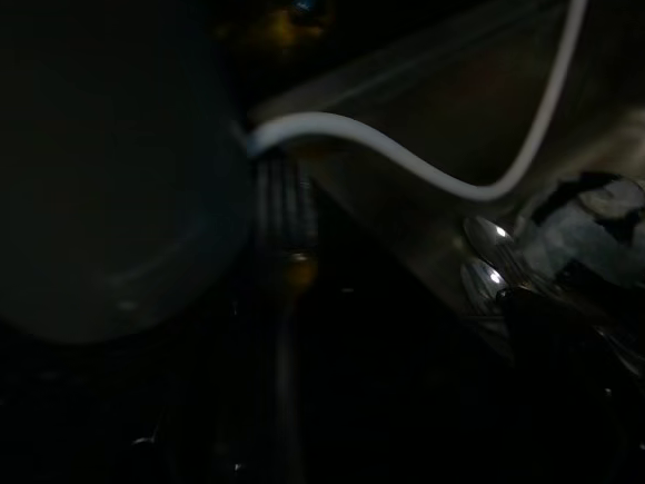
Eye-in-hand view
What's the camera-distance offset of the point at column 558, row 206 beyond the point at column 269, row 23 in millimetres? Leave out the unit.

122

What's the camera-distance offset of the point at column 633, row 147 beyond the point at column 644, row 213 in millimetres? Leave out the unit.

101

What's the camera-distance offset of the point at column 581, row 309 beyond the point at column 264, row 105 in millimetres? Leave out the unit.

149

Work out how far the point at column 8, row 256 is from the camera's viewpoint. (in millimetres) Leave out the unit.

81

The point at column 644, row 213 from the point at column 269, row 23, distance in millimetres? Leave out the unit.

326

